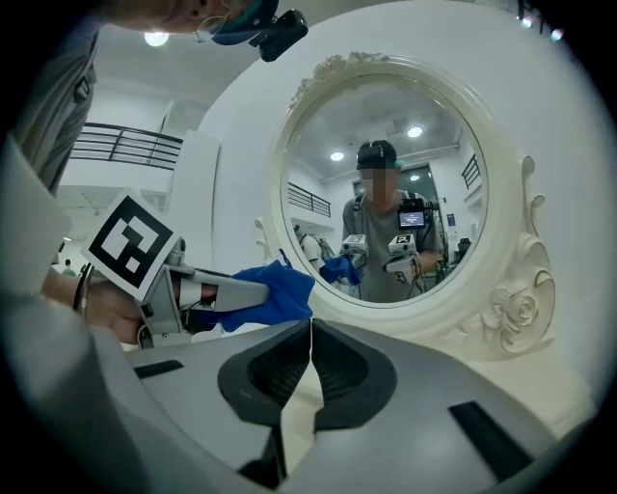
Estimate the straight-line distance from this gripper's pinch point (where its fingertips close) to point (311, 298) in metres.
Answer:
0.190

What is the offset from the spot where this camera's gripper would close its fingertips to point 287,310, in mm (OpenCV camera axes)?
(-22, 24, 65)

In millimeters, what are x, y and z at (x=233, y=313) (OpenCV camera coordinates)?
(-87, 72, 144)

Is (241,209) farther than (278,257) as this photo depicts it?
Yes

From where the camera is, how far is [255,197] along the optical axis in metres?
0.491

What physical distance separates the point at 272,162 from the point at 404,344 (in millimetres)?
468

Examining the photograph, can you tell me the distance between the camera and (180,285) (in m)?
0.098

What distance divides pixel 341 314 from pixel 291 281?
0.126 m

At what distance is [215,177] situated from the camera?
801mm

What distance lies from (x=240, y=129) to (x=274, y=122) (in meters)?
0.368

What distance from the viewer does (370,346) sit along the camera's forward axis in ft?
0.209

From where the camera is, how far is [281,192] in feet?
1.275

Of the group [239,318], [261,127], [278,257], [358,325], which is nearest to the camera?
[239,318]

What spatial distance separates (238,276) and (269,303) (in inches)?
2.16

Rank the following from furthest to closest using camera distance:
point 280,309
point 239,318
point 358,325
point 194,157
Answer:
point 194,157 > point 358,325 > point 280,309 > point 239,318

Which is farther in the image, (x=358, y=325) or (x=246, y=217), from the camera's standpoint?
(x=246, y=217)

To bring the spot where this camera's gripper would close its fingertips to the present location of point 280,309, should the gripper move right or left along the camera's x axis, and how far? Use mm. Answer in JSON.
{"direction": "left", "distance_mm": 32}

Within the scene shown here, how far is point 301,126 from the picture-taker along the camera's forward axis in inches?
14.26

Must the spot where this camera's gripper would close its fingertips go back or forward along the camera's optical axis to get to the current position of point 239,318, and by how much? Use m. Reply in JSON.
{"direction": "forward", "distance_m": 0.039}

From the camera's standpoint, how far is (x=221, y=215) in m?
0.698

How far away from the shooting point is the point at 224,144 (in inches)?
30.34

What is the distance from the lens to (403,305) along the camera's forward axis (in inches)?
8.41

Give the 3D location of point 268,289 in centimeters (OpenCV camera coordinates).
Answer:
(-5.4, 5.3, 17.6)

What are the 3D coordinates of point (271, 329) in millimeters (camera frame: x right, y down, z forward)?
(-26, 53, 86)

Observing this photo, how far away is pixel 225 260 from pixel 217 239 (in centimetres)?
15.6

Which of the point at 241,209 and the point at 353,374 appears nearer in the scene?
the point at 353,374

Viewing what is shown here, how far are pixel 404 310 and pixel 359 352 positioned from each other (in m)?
0.194
